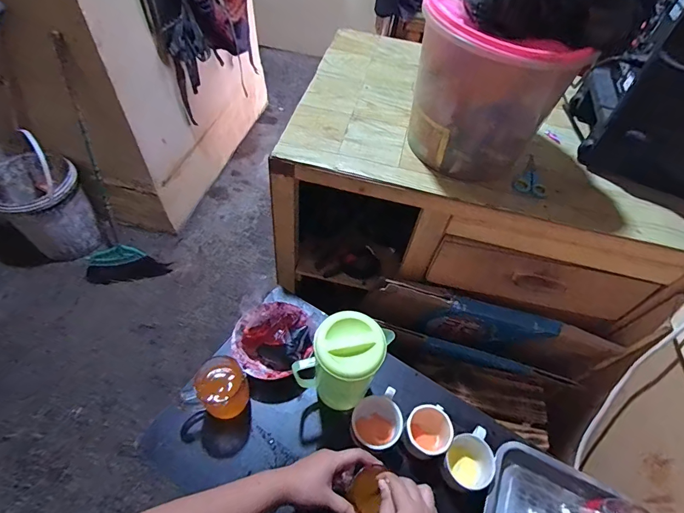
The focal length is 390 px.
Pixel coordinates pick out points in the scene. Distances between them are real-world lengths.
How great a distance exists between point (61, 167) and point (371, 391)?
1.413m

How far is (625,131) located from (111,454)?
5.183ft

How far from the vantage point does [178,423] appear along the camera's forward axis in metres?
0.672

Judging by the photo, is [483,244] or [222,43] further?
[222,43]

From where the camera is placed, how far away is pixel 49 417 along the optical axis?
4.079 ft

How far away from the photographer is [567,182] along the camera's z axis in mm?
698

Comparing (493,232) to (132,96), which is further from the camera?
(132,96)

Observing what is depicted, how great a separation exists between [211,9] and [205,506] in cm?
158.0

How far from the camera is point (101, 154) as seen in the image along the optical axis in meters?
1.339

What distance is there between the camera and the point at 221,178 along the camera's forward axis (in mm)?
1936

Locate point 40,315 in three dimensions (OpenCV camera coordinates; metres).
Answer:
(-1.084, 0.214, 1.424)

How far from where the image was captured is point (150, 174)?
1.509m

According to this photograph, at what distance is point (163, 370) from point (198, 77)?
1.111m

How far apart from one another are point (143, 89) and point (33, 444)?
1.215 meters

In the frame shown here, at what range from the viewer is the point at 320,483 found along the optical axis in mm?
535

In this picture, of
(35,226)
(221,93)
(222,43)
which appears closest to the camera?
(35,226)

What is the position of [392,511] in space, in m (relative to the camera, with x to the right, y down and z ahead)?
(0.064, 0.318, 0.481)

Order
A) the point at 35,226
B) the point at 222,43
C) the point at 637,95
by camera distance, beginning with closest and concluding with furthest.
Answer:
the point at 637,95, the point at 35,226, the point at 222,43

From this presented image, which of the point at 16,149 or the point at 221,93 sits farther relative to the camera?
the point at 221,93

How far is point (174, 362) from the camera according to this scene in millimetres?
1382

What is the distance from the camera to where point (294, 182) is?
708 millimetres

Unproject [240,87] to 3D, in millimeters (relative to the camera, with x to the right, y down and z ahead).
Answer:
(-469, -788, 1819)

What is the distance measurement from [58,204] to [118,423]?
777mm
